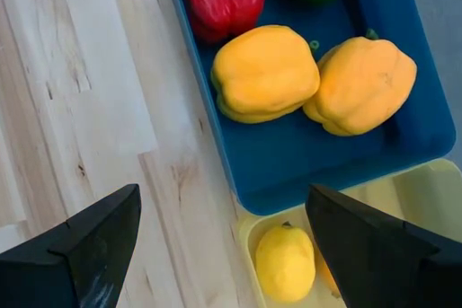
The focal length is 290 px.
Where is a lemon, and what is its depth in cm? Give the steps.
Pixel: (285, 263)
Edges: (254, 266), (315, 260)
Size in pixels = sqrt((315 - 254)^2 + (266 - 260)^2) = 61 px
Physical size ≈ 5.1 cm
Depth = focal length * physical size / size in pixels = 290 * 5.1 / 61 = 24.2 cm
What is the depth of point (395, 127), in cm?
28.4
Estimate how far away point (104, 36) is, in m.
0.274
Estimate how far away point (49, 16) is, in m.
0.269
